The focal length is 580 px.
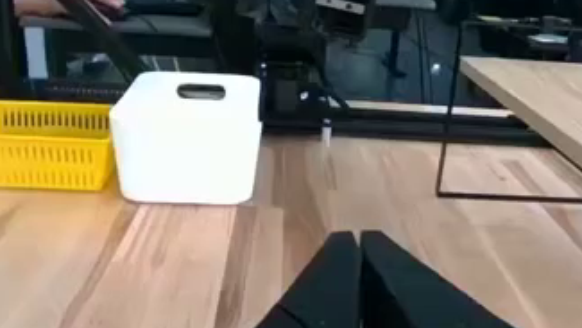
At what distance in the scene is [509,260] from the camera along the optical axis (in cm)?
49.2

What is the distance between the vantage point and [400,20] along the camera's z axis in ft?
3.655

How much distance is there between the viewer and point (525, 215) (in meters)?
0.576

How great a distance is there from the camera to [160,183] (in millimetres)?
539

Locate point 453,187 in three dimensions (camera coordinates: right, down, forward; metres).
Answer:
(0.179, 0.025, 0.631)

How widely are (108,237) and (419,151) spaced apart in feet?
1.336

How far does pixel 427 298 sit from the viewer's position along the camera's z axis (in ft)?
0.247

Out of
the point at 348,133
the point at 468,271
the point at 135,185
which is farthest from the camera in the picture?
the point at 348,133

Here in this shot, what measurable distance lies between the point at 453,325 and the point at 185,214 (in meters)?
0.481

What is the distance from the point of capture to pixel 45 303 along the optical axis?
399 millimetres

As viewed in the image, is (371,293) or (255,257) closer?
(371,293)

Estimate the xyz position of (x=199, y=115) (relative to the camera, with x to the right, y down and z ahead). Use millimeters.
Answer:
(-80, -43, 512)

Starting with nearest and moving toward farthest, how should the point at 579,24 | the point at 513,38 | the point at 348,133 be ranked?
the point at 348,133, the point at 579,24, the point at 513,38

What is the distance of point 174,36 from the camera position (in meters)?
1.125

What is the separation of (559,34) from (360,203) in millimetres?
2137

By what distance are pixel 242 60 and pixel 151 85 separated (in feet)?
1.719

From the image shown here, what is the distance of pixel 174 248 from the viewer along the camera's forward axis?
480 millimetres

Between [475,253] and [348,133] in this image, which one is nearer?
[475,253]

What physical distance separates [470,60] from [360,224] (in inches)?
7.40

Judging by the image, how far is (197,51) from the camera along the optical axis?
3.757ft

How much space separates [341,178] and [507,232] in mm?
184

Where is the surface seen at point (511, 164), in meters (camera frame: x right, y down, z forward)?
(0.271, 0.000, 0.705)

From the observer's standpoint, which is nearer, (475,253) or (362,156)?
(475,253)
